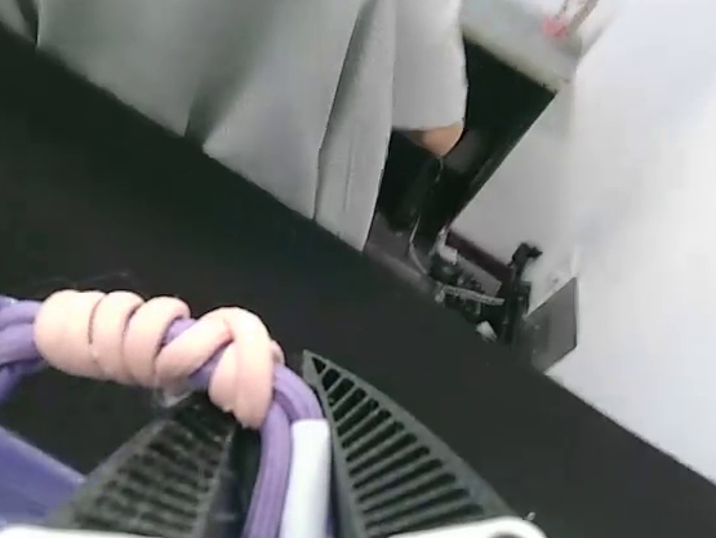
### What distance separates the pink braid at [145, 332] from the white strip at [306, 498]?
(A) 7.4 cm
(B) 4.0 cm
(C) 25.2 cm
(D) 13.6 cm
(B)

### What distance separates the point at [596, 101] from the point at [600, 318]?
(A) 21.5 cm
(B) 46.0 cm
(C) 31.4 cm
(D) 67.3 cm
(D)

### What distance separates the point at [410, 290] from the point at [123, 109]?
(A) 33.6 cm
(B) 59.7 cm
(A)

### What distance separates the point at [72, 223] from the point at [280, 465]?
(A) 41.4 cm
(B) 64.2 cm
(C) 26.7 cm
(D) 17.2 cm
(A)

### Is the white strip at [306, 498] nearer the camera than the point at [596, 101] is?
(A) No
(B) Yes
(B)

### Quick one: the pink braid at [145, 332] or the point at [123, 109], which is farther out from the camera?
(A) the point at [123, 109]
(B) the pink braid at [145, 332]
(A)

